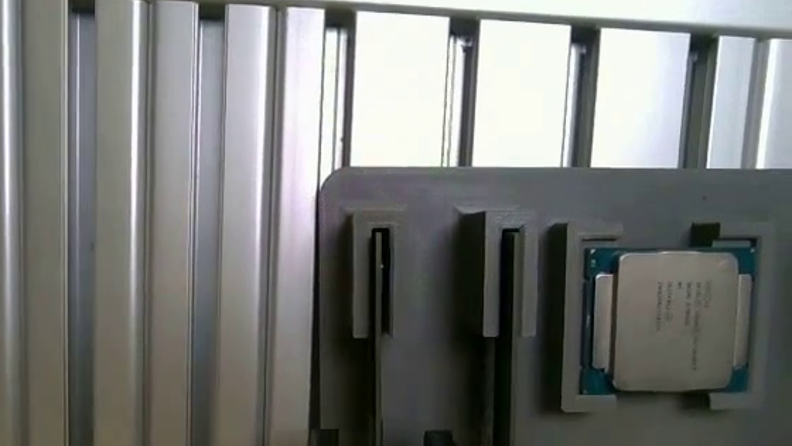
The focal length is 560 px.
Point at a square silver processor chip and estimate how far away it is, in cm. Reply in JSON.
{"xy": [676, 296], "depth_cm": 16.6}
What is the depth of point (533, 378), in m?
0.181
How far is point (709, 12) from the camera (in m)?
0.182
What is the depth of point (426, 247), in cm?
17.7
